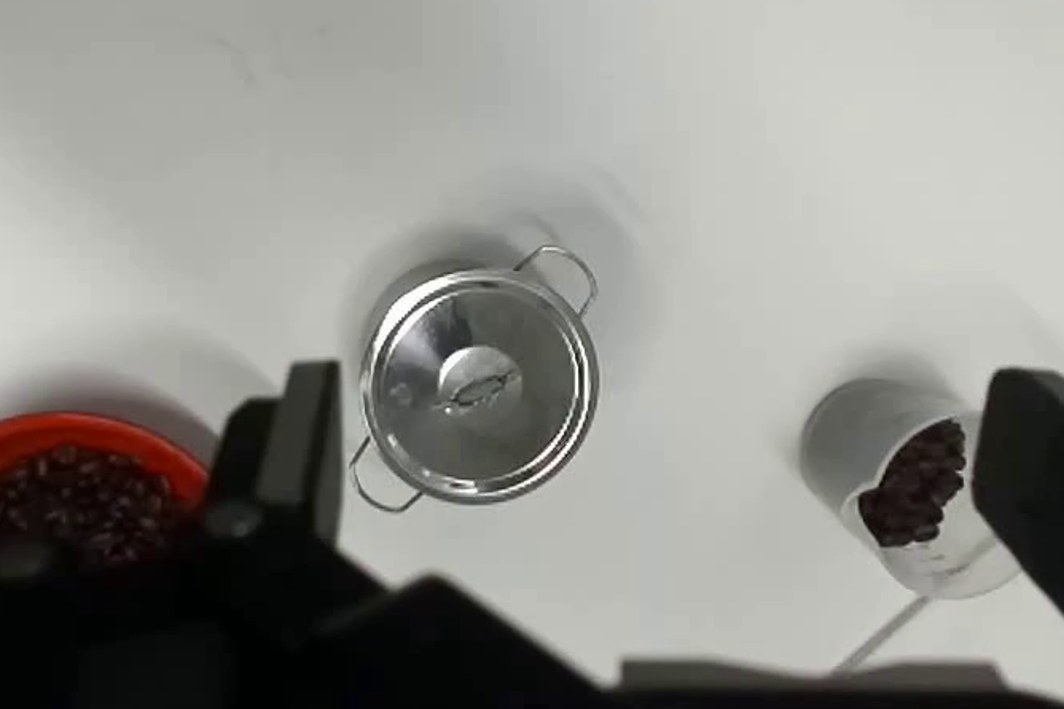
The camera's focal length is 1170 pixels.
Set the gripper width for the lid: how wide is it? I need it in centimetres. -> From the image, the width of the lid is estimated at 9.7 centimetres.
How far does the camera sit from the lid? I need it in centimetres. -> The lid sits 48.2 centimetres from the camera.
